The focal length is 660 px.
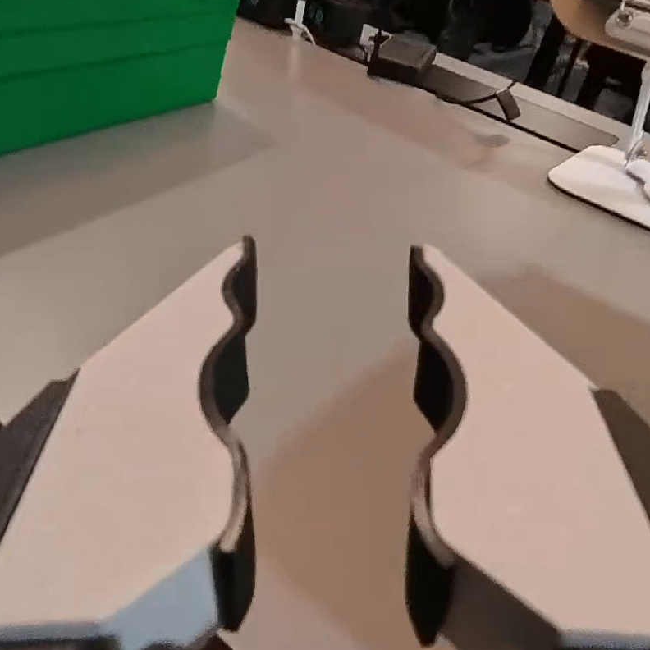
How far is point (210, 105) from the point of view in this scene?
0.562 metres

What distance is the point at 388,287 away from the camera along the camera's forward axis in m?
0.383

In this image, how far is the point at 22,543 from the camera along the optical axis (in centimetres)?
7.2

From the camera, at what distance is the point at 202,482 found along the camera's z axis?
0.079 meters

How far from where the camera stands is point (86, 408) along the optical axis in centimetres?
8.9

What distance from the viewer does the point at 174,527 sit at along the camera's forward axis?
73 millimetres

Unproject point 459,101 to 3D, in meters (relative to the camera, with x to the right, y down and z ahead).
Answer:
(0.142, -0.239, 0.687)

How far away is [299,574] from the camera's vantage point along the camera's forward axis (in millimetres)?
228

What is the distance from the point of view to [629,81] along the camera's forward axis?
7.357 ft

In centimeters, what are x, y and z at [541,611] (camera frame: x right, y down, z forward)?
(2.1, 2.8, 6.5)

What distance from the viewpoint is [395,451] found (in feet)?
0.923

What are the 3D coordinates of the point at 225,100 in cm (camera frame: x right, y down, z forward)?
(-8.7, -20.0, 57.9)

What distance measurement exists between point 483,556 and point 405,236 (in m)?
0.379
